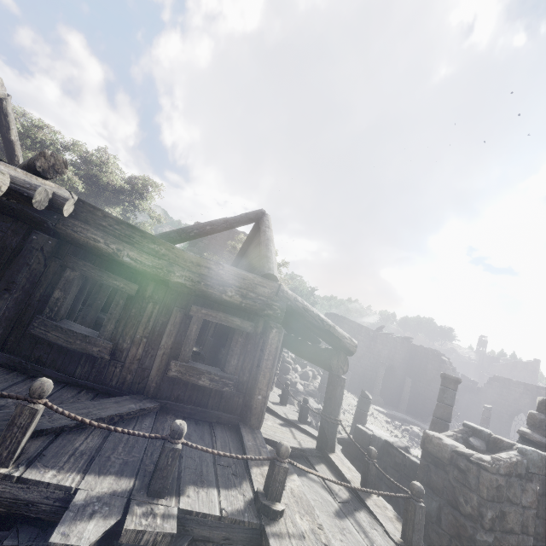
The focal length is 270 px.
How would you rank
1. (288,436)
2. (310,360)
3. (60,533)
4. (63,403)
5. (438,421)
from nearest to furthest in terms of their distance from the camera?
(60,533) → (63,403) → (288,436) → (310,360) → (438,421)

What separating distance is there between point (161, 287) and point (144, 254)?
71 cm

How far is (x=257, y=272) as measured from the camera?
24.3ft

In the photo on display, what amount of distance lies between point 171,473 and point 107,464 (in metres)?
0.80

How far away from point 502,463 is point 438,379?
25.7 m

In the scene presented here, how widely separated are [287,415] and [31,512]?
6.25 metres

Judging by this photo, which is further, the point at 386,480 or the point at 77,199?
the point at 386,480

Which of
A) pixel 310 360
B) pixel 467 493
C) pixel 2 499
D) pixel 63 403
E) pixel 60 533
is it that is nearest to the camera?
pixel 60 533

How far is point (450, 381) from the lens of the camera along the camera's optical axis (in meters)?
9.03

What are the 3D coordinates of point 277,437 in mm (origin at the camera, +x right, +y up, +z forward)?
(102, -3584, 5957)

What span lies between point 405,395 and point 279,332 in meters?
25.6

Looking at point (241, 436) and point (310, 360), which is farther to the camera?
point (310, 360)

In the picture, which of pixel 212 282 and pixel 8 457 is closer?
pixel 8 457

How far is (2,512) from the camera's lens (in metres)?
2.54

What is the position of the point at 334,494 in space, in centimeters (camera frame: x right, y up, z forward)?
(107, -383, 473)

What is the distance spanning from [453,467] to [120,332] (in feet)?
22.5

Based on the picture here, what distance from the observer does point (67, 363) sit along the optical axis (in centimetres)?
478

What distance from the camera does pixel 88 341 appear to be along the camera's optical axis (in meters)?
4.86

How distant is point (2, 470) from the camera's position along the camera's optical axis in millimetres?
2604

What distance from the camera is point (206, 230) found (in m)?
8.78

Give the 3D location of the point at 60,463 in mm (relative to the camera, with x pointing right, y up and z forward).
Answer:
(-2299, -2060, 2949)

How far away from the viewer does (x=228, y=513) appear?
3.21 meters

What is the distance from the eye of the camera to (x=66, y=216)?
4.73 metres
